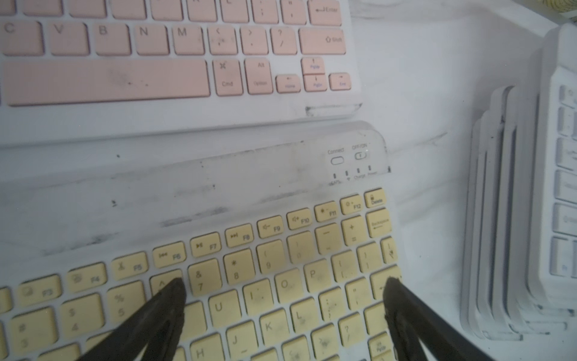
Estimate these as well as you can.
> side-to-side offset of the keypad at x=327, y=237 from fingertips
Measure in inches.
right: 0.9 in
> How far must the jaws travel forward to reach the level of the keypad at x=327, y=237? Measure in inches.
1.1 in
> What's the vertical misalignment between the gripper heading and the keypad at x=327, y=237, seen in the wrist cam? Measure in inches.
up: 0.2 in
